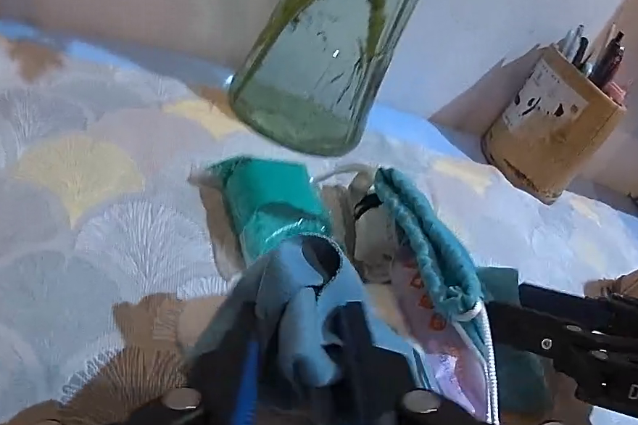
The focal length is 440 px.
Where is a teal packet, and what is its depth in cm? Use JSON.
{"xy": [273, 201], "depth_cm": 17.8}
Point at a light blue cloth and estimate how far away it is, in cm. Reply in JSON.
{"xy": [293, 286], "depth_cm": 11.2}
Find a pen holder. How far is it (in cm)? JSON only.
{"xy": [559, 116], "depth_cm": 31.7}
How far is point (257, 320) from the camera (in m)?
0.109
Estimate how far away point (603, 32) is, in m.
0.341
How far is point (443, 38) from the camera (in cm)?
32.9
